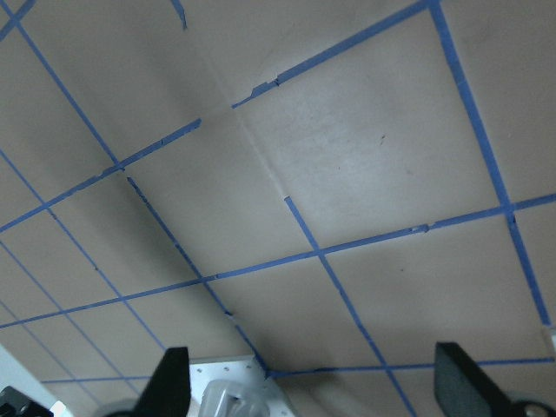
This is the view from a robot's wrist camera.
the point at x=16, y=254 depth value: 0.906 meters
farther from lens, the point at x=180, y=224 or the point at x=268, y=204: the point at x=180, y=224
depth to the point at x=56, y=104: 0.616 meters
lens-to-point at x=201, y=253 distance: 0.678 meters
